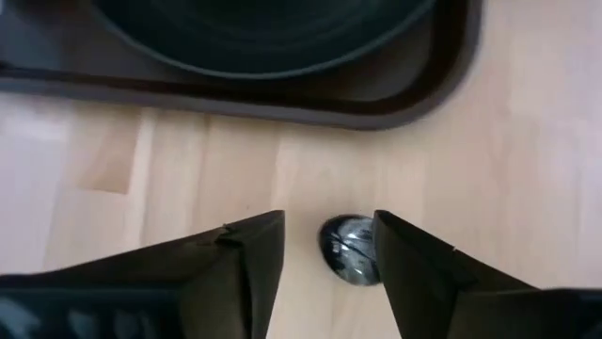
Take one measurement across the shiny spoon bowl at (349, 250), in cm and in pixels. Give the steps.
Actual size ≈ 4.0 cm
Opposite edges: (344, 214), (352, 284)
Size in the image = √((352 − 344)² + (284 − 214)²) = 70 px
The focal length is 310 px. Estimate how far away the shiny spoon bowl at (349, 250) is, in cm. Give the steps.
Depth = focal length × actual size / size in the image = 310 × 4.0 / 70 = 17.7 cm
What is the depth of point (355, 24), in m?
0.170
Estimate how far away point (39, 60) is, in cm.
20.3
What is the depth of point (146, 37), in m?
0.176
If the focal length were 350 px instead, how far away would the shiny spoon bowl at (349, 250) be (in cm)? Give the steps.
Depth = focal length × actual size / size in the image = 350 × 4.0 / 70 = 20.0 cm
